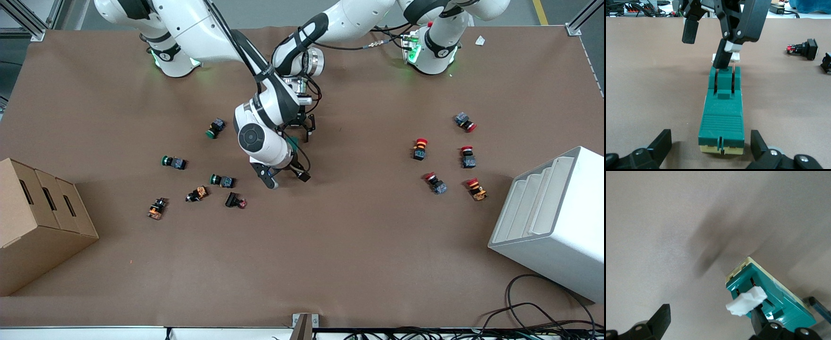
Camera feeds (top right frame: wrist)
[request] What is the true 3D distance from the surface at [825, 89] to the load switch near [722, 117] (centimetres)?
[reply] 19.9 cm
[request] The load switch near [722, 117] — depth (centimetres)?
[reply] 14.4 cm
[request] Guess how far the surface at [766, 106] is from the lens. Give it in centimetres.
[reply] 19.8 cm
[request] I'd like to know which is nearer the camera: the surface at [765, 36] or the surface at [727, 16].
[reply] The surface at [727, 16]
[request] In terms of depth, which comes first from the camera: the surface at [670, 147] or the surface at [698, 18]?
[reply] The surface at [670, 147]
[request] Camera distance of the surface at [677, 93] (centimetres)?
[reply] 21.8 cm
